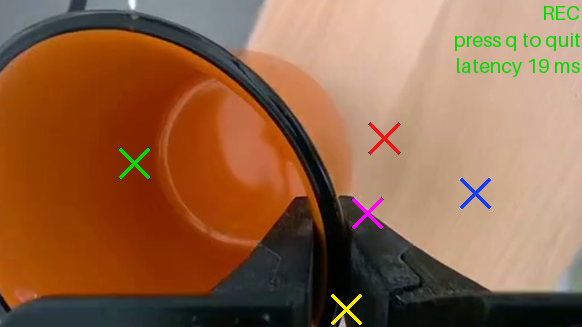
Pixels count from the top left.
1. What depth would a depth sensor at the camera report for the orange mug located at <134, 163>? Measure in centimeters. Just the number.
15.1
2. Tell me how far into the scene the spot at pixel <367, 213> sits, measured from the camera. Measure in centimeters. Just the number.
9.4
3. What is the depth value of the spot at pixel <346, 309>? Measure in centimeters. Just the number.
8.8
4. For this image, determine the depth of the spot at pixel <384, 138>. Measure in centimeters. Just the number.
19.6
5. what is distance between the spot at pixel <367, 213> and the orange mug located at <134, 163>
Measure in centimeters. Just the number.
10.0
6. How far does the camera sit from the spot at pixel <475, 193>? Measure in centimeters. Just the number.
18.7
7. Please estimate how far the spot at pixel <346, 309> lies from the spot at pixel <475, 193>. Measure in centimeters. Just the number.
12.6
